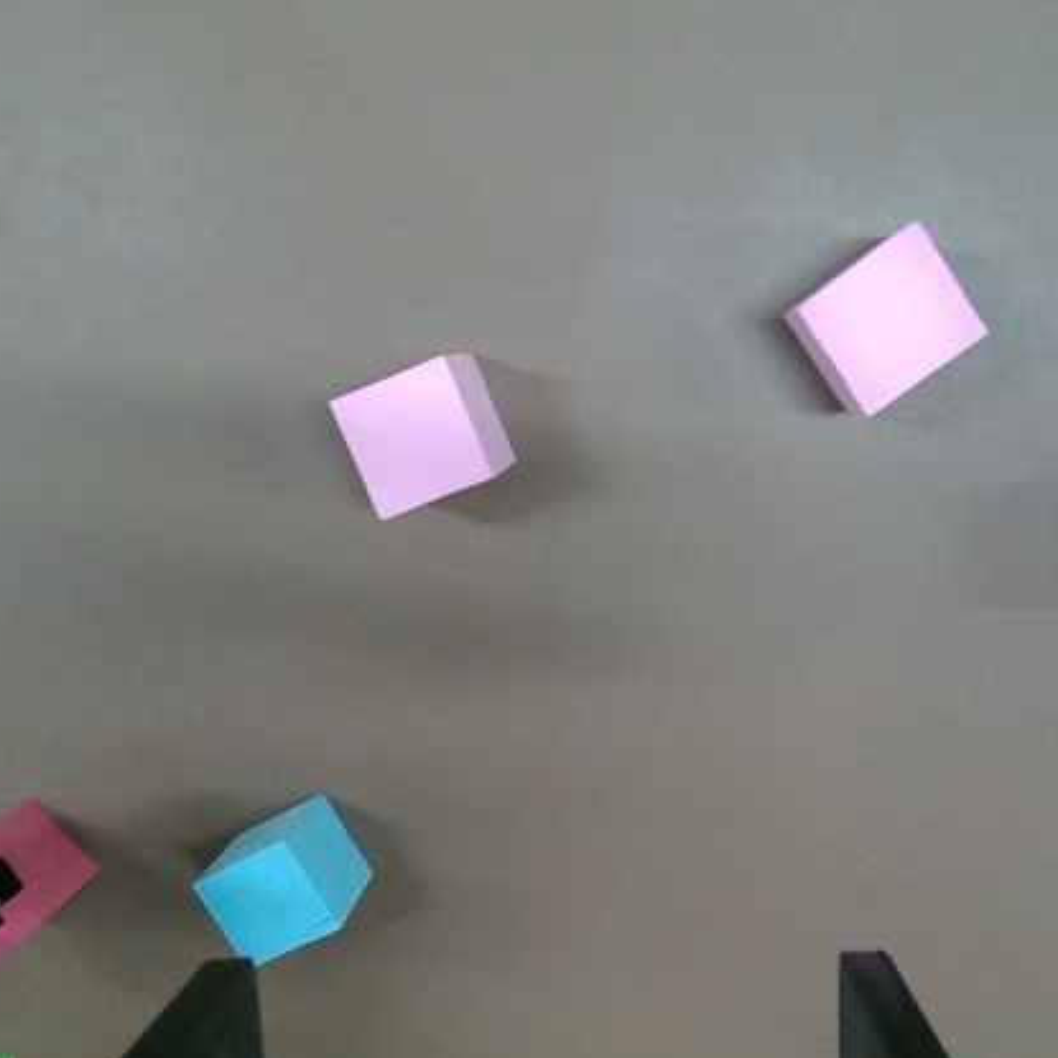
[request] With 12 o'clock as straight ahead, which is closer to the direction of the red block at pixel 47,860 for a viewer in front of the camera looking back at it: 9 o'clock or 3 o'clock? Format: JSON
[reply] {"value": "3 o'clock"}
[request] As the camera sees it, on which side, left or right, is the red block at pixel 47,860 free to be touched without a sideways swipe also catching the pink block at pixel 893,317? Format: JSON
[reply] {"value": "left"}
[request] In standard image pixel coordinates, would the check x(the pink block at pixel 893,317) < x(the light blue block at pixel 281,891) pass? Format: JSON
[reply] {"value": "no"}
